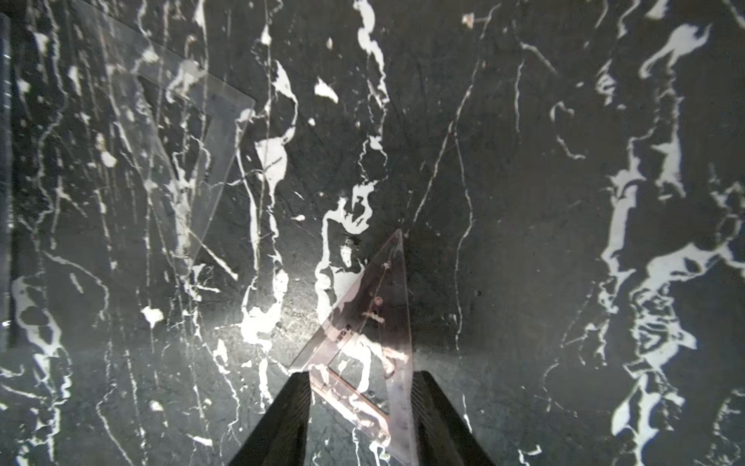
Question: What is the depth value of the reddish triangular ruler at pixel (373, 305) (cm)? No need to be exact. Just the number.
Answer: 12

